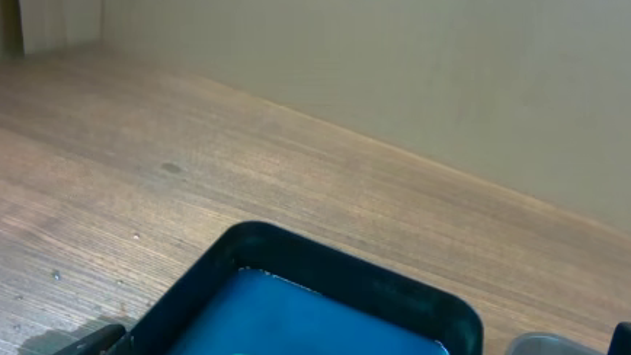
### What's the as-the-crow-flies distance from the surface at 227,6 to the surface at 242,172 in centimetres? Round it. Write numbers in words.
twenty-six centimetres

### the camera and the surface at 86,189 less than 70 centimetres apart? Return a boolean.
true

### How far is the surface at 39,214 from where the picture was taken in centimetres? Round it. Write numbers in words.
thirty-eight centimetres

### Could you estimate how far the surface at 256,191 is from the camera in centimetres? Round it. Write numbers in words.
forty-seven centimetres

### The surface at 524,131 — depth in centimetres? Round it. Write numbers in words.
fifty-six centimetres

### Is the surface at 163,35 less than 29 centimetres away from where the picture was taken? Return a boolean.
false

